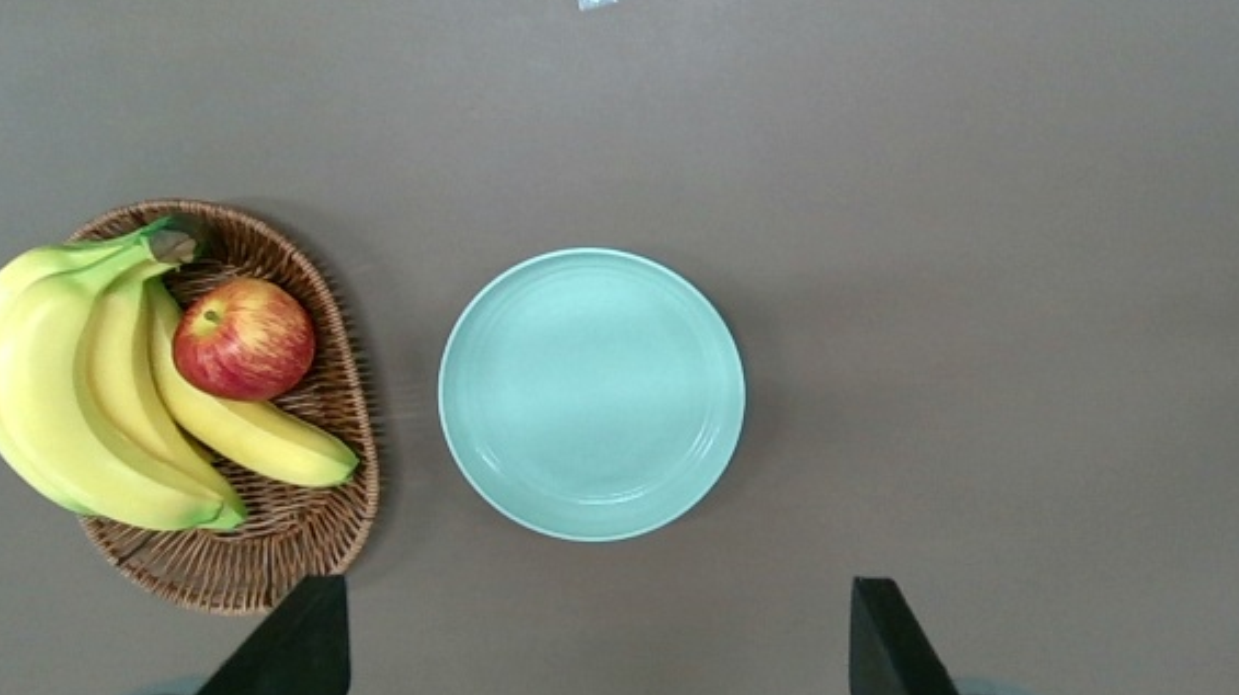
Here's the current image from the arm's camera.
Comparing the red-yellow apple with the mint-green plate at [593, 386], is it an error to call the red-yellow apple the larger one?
Yes.
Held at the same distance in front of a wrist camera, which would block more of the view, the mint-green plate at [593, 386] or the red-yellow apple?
The mint-green plate.
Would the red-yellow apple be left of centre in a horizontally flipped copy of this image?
No.
